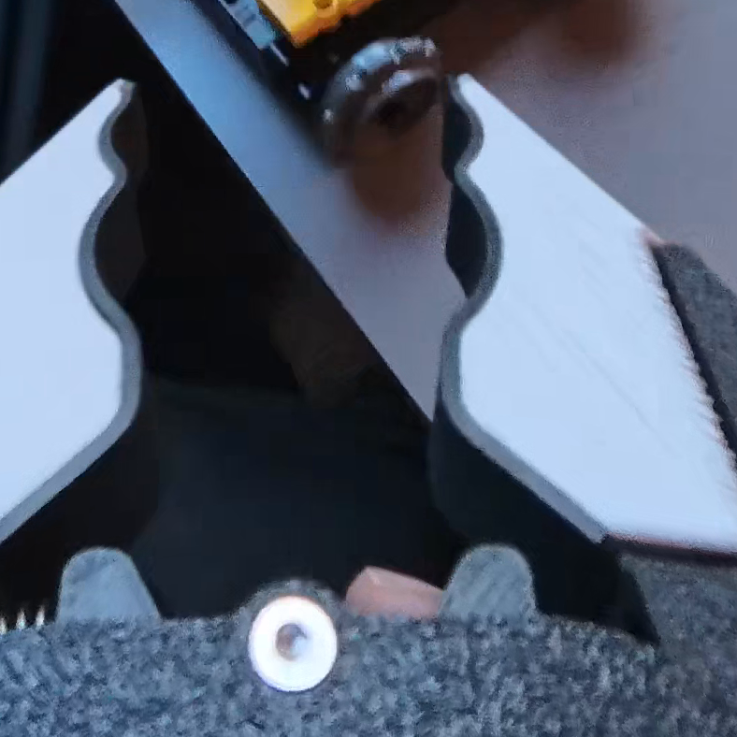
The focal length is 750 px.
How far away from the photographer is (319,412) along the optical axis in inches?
12.60

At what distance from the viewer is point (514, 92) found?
216mm

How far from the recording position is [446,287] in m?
0.211

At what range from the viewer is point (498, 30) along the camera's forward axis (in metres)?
0.218

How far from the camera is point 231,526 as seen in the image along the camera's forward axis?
0.305 meters

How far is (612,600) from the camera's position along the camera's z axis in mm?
72
